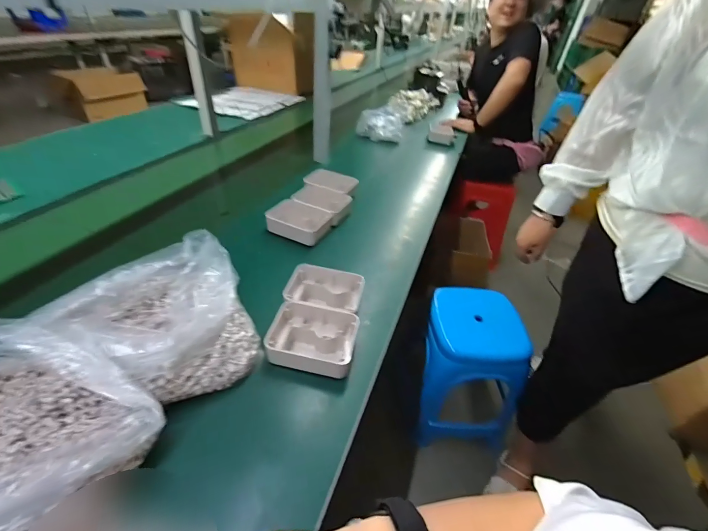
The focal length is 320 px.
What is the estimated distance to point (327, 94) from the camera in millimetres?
939

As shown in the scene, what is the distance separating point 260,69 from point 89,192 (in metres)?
0.994

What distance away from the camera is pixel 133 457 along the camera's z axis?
0.343m

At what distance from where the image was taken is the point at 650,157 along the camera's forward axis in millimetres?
591

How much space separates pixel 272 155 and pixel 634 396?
1.648 m

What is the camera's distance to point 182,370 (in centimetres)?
40.6

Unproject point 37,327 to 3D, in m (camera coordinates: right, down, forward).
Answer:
(-0.343, 0.067, 0.351)

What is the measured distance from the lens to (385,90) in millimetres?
2498

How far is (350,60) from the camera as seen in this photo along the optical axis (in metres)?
2.365

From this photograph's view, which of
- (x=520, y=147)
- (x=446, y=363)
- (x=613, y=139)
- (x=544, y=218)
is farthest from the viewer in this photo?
(x=520, y=147)

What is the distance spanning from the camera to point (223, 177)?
1.281m

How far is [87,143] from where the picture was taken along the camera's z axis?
0.975 m

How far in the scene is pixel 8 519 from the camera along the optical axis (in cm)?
26.2

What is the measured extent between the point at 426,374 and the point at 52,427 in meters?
0.867

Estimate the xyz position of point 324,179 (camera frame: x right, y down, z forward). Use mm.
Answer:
(-80, -235, 891)

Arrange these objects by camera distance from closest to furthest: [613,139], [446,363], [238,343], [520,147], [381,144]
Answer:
[238,343]
[613,139]
[446,363]
[381,144]
[520,147]

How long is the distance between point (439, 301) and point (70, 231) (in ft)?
3.609

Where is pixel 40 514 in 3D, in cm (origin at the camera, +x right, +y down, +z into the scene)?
(-26.7, 21.1, 27.6)

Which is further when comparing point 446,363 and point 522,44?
point 522,44

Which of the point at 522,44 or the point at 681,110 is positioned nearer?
the point at 681,110

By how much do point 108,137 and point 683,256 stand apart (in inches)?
58.23

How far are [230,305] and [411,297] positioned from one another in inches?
46.81

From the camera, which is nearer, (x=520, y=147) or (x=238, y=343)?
(x=238, y=343)
